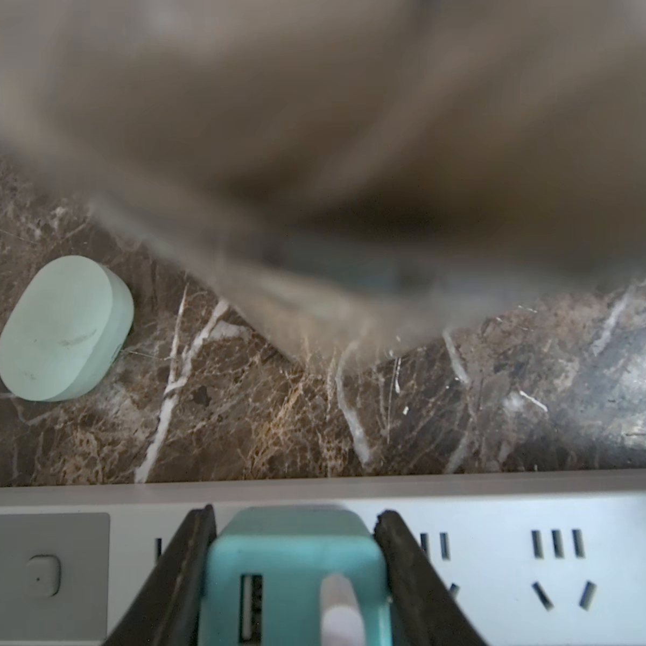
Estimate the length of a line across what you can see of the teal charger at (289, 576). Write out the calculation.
Actual size ~ 3.8 cm
Opposite edges: (204, 576), (386, 576)
Size in the image = 386 - 204 = 182 px
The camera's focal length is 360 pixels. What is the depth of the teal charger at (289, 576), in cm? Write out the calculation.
Depth = focal length * actual size / size in the image = 360 * 3.8 / 182 = 7.5 cm
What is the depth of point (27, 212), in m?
0.187
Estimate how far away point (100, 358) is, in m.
0.154
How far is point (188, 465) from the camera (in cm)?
15.9
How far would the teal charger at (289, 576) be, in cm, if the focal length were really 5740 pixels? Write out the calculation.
Depth = focal length * actual size / size in the image = 5740 * 3.8 / 182 = 119.8 cm
